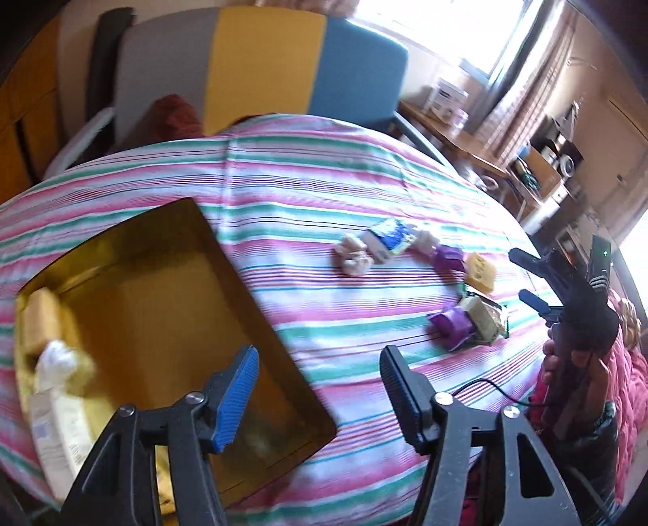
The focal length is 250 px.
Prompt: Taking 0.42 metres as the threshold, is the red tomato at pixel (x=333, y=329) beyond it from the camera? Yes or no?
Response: I don't see a red tomato.

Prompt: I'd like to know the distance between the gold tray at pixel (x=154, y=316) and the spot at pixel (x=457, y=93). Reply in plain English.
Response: About 1.418 metres, straight-line.

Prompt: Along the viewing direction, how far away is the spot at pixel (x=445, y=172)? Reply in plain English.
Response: Around 0.567 metres.

